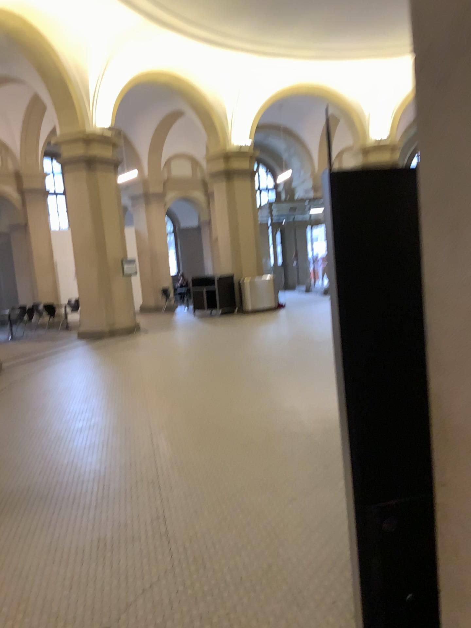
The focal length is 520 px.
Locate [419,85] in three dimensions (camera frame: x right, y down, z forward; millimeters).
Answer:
(380, -470, 1085)

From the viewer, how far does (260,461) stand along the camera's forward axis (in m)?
3.98

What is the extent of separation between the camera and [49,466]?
421 centimetres

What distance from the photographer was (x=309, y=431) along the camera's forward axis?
4582 mm

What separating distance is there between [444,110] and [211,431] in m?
4.10

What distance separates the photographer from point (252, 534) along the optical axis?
9.56 feet

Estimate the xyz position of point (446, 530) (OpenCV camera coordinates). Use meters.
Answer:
(0.45, 0.47, 1.12)

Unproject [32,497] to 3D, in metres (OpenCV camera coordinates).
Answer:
(-1.43, 1.30, 3.65)

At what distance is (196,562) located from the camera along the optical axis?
8.87 feet

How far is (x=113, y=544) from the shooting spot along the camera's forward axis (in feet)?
9.64

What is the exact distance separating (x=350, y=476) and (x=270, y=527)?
4.50ft

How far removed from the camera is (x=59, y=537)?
3072 mm

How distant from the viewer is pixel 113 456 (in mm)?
4324

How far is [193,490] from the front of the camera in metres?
3.55
